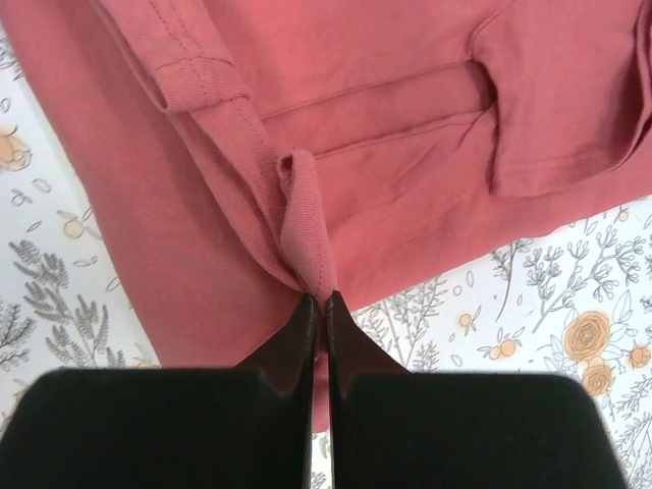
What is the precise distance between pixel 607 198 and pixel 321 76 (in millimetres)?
206

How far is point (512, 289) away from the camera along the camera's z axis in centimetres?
26.8

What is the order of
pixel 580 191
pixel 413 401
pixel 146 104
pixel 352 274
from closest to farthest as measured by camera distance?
pixel 413 401, pixel 146 104, pixel 352 274, pixel 580 191

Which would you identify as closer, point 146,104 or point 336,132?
point 146,104

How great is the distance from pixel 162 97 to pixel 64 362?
0.540ft

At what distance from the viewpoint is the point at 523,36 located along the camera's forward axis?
0.732 feet

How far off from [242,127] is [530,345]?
0.248 meters

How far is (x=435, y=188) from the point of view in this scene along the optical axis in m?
0.234

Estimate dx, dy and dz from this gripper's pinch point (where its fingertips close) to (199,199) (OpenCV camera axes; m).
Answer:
(-0.059, -0.043, 0.042)

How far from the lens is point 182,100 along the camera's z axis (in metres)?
0.141

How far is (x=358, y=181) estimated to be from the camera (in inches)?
8.76

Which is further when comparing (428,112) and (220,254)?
(428,112)

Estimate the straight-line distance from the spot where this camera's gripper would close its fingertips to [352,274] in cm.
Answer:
8.1

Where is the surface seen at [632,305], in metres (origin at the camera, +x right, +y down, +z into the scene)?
(0.226, 0.041, 0.292)

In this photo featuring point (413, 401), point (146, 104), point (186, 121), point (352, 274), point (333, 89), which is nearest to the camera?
point (413, 401)

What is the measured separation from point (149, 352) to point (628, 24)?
13.44 inches

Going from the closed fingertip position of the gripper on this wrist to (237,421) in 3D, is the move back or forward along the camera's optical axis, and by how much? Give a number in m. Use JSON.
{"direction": "back", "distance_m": 0.117}

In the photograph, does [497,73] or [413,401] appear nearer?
[413,401]

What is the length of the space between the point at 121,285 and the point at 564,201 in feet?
0.884

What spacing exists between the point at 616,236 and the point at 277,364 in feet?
0.951

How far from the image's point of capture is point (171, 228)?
197 mm

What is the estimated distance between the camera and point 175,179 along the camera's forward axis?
19.3 centimetres

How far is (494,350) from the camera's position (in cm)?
27.7

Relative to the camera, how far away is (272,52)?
19.8 centimetres

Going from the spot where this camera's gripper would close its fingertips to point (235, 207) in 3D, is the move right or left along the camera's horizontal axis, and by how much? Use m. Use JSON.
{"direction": "left", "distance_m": 0.033}

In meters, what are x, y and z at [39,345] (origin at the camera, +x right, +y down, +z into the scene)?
(-0.157, 0.053, 0.217)

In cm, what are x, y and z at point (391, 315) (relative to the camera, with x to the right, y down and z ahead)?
(4.2, 4.2, 25.5)
